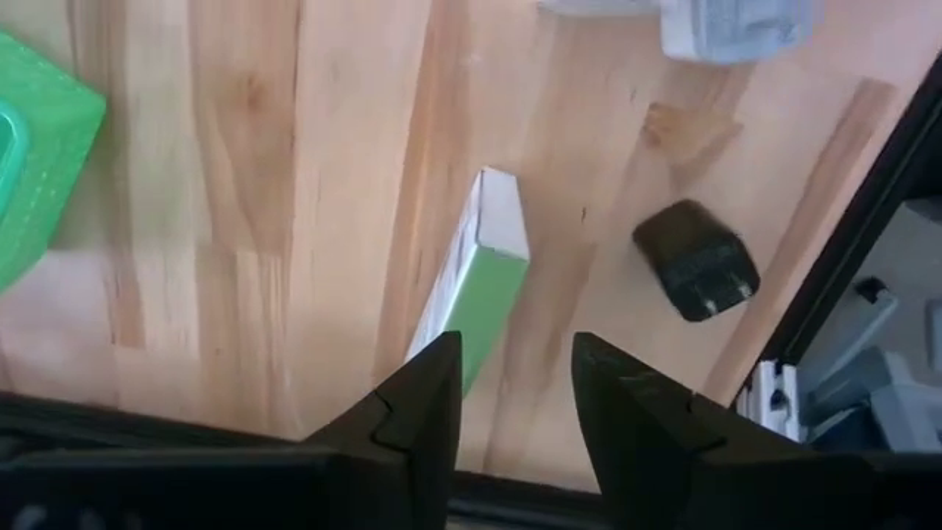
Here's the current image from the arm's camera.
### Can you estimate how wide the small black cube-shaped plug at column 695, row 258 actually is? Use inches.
Around 1.2 inches.

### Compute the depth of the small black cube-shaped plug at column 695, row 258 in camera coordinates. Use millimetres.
Around 166 millimetres.

